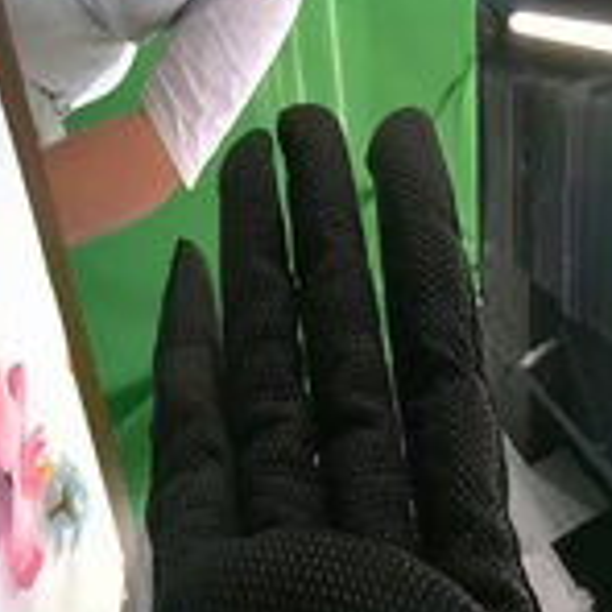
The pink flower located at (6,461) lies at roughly 27.6 cm from the camera.
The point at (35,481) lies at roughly 29.4 cm from the camera.
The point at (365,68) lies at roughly 155.4 cm from the camera.
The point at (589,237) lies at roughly 230.2 cm from the camera.
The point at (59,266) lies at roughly 44.2 cm from the camera.
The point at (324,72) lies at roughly 152.7 cm from the camera.
